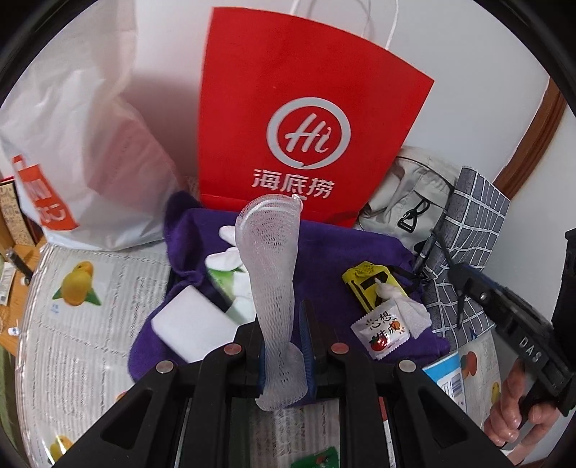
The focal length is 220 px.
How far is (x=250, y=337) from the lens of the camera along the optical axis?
0.09m

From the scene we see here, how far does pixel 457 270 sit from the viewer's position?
0.450 ft

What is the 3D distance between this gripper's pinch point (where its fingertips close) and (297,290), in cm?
14.2

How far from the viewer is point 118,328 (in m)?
0.18

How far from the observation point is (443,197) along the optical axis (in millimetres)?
276

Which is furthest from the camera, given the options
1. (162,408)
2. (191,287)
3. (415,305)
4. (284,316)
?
(415,305)

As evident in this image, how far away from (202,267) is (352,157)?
21.5 centimetres

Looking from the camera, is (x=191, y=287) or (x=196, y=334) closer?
(x=196, y=334)

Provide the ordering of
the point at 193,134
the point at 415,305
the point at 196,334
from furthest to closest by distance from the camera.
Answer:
the point at 193,134, the point at 415,305, the point at 196,334

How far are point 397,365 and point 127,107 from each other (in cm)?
27.7

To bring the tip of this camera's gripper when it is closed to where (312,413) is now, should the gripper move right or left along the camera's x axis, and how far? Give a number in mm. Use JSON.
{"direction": "right", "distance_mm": 30}

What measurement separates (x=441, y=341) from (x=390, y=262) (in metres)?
0.15

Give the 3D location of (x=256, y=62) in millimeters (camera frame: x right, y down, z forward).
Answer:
(-24, -160, 136)

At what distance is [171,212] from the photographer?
247mm

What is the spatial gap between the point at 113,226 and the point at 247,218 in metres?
0.18

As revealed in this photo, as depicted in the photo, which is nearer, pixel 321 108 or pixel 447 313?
pixel 321 108

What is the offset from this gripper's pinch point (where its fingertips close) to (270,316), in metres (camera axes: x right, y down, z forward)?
(-0.006, -0.006, -0.036)

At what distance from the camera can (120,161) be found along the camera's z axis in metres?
0.15

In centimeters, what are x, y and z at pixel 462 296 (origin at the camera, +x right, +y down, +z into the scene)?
(14.5, 3.8, 13.4)

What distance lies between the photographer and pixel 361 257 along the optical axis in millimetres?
321

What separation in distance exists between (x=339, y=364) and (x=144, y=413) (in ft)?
0.23

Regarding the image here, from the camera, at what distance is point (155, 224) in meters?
0.23

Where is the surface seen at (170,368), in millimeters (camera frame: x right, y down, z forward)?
(-41, 43, 64)

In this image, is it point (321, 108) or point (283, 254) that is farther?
point (321, 108)

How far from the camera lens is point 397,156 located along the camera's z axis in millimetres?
270

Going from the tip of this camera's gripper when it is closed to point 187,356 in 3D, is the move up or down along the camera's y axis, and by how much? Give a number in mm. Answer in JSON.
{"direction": "down", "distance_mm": 49}

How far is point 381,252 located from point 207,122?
29.4 cm
